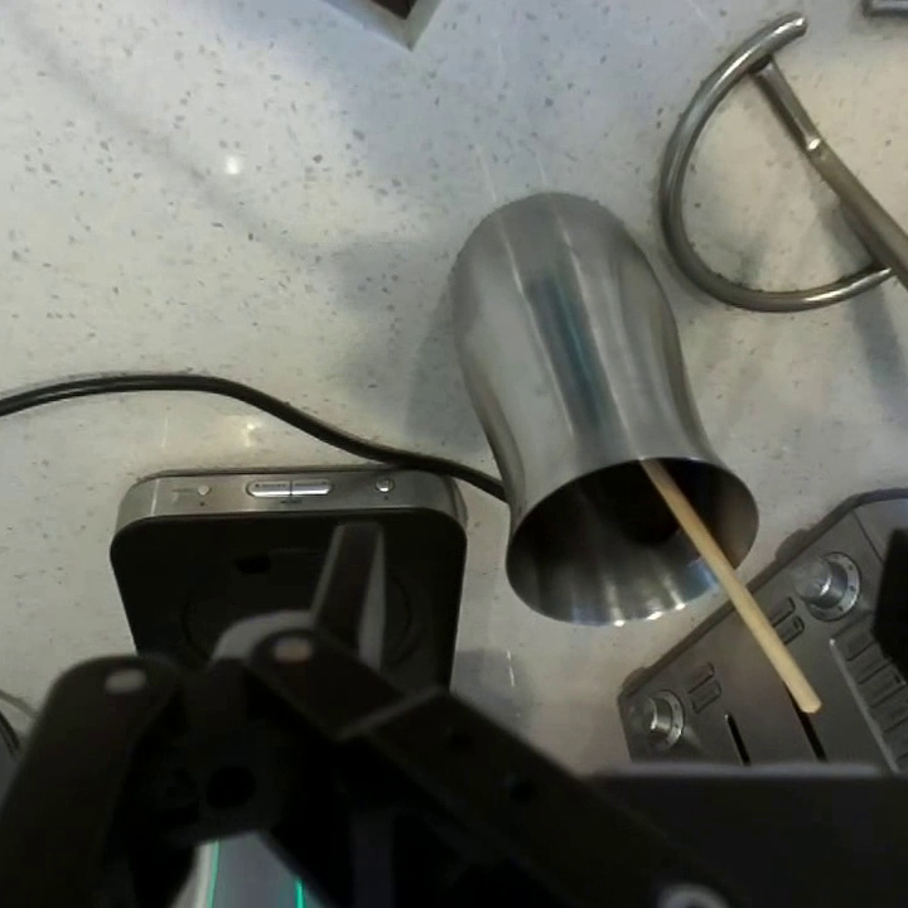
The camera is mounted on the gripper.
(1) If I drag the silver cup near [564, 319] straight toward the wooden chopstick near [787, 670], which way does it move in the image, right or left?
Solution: right
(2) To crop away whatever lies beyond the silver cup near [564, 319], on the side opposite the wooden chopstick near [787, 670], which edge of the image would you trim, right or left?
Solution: left
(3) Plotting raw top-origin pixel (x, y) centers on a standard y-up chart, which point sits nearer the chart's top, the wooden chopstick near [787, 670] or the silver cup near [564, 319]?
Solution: the wooden chopstick
